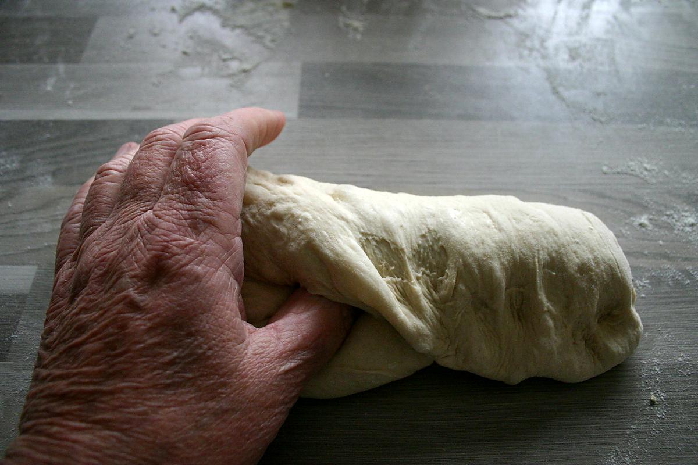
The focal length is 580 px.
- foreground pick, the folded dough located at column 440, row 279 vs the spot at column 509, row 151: the folded dough located at column 440, row 279
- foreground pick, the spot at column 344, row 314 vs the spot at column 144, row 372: the spot at column 144, row 372
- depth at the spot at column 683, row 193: 16.1 in
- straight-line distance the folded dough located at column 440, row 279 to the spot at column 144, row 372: 5.9 in
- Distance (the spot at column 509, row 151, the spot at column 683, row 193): 4.8 in
